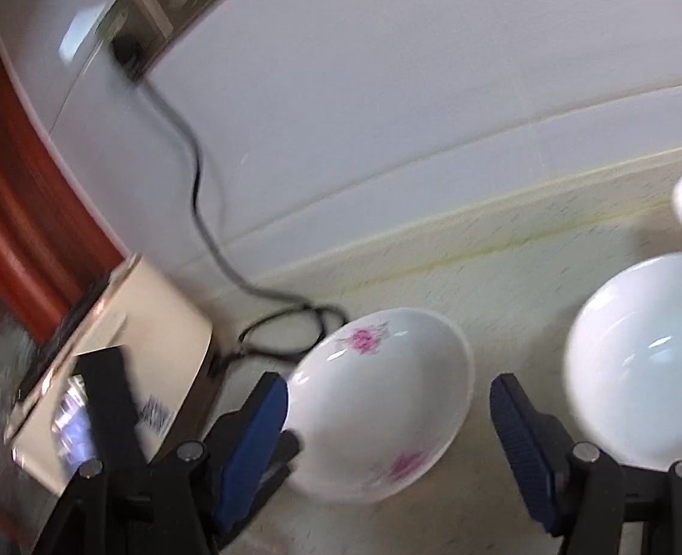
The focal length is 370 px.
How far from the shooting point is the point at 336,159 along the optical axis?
11.96 inches

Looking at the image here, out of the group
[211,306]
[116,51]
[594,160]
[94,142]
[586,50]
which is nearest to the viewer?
[586,50]

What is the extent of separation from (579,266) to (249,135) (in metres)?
0.30

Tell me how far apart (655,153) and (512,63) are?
140 mm

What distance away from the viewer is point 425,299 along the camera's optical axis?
303mm

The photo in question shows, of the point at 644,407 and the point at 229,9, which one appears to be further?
the point at 229,9

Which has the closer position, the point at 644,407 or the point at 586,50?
the point at 644,407

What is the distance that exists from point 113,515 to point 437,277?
0.967 feet

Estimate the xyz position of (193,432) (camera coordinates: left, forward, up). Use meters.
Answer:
(0.148, 0.316, -0.148)

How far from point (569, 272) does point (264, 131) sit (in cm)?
27.6

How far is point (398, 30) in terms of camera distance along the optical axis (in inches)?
8.55

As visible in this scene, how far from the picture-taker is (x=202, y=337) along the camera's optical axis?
0.36 meters

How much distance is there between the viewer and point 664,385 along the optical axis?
0.13 m

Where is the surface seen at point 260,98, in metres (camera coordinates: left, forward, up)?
(0.072, 0.282, 0.152)

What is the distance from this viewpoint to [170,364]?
1.024 ft

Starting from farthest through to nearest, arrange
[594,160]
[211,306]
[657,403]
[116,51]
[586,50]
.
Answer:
[211,306]
[116,51]
[594,160]
[586,50]
[657,403]

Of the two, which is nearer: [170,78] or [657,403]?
[657,403]

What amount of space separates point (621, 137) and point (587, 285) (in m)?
0.12

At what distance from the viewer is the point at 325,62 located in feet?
0.81

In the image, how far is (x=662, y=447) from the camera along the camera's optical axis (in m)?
0.11

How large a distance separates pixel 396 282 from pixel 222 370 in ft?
0.66

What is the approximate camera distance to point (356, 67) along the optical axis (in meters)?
0.24

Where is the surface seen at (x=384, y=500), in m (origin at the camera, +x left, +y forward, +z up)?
(-0.022, 0.187, -0.131)
